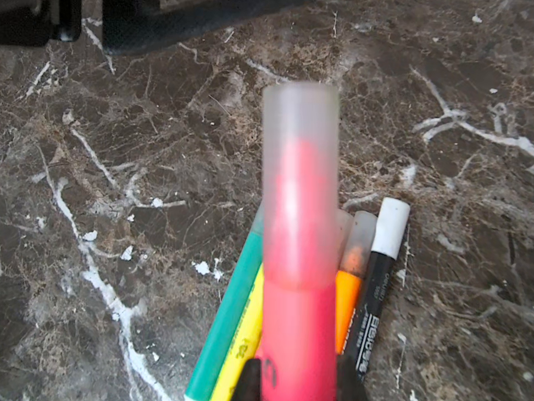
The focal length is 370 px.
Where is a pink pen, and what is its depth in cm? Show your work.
Location: (301, 237)
Edge pixels: (264, 291), (335, 291)
Size in pixels = 335 - 264 = 71 px
Actual size ≈ 1.5 cm
Depth = focal length * actual size / size in pixels = 370 * 1.5 / 71 = 7.8 cm
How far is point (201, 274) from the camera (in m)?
0.249
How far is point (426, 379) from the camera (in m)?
0.193
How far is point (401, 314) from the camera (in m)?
0.208
